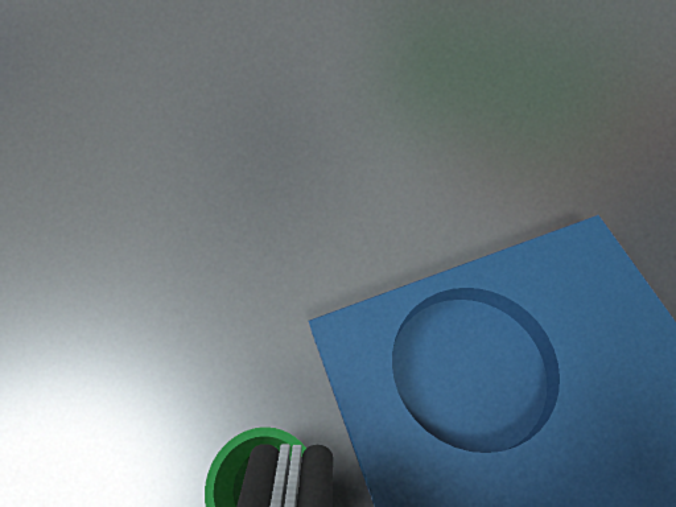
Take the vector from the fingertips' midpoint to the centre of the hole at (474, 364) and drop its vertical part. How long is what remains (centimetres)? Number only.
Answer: 6.0
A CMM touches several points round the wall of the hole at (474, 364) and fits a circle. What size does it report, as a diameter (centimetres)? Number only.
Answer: 5.1
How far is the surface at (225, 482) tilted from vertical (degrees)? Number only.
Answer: 5
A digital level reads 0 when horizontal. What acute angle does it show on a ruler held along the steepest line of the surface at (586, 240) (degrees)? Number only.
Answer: 0
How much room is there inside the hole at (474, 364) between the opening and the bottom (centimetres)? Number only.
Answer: 1.1
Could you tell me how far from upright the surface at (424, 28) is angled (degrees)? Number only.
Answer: 90
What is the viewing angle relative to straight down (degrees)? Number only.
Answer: 26
